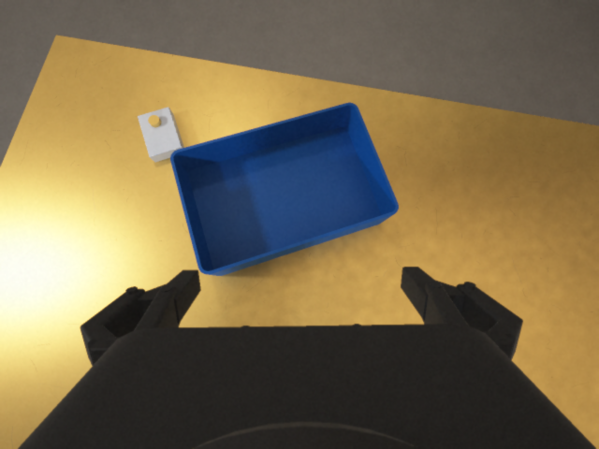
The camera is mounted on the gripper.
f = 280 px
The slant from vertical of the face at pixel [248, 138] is 0°.
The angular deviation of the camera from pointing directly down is 12°.
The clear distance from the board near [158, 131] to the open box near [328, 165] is 3.0 centimeters.
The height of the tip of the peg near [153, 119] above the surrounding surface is 0.8 centimeters.
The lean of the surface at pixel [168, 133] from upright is 90°.
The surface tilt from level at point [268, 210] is 0°.
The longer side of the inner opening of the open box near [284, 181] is 27.3 centimeters.
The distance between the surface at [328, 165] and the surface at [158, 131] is 27.7 centimeters.
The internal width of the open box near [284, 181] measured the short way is 17.3 centimeters.
